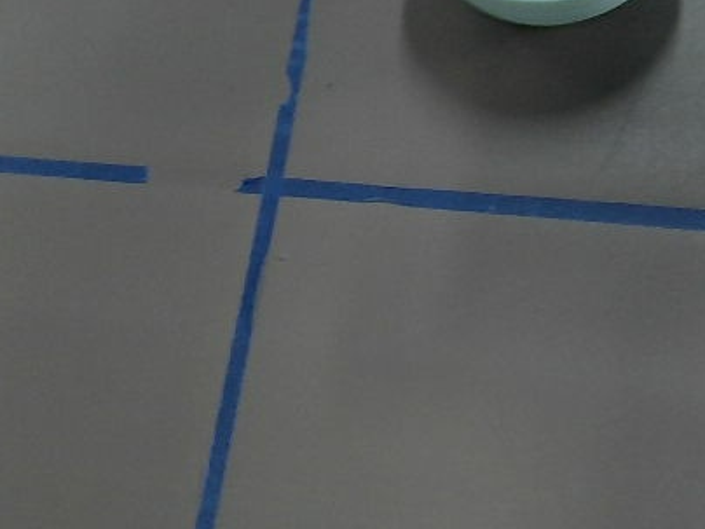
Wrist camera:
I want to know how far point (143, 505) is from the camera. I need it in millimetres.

~390mm

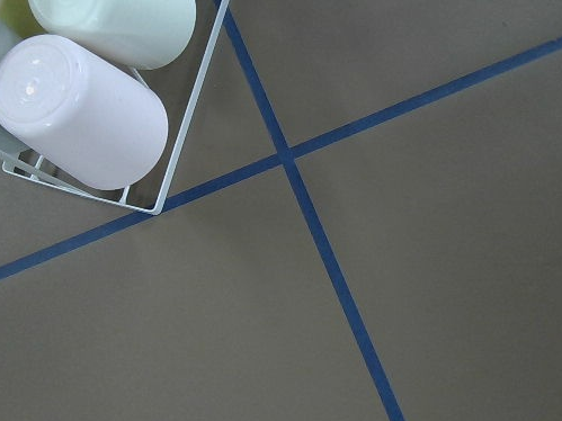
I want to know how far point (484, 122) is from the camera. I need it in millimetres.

~410mm

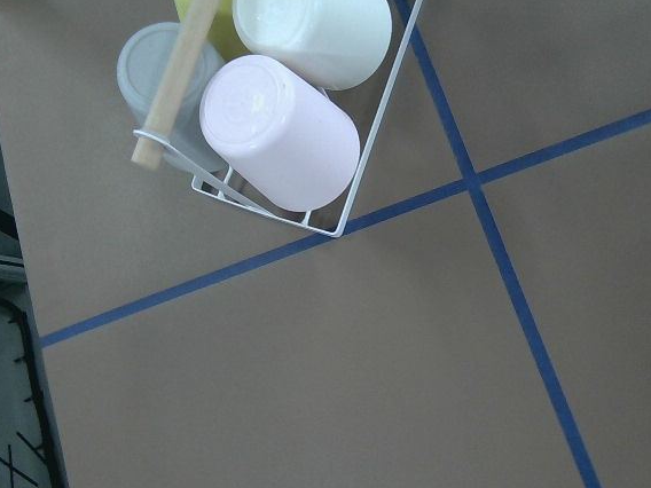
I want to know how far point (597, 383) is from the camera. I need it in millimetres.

~362mm

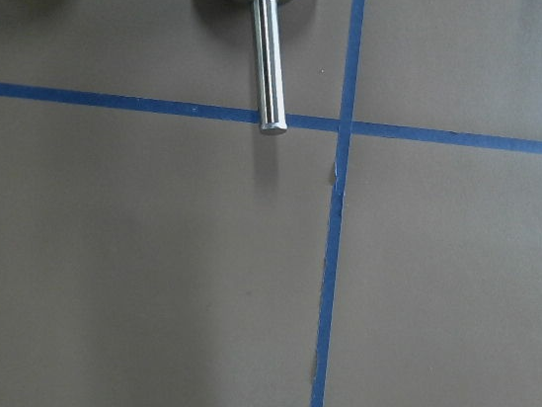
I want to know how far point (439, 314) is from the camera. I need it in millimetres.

~359mm

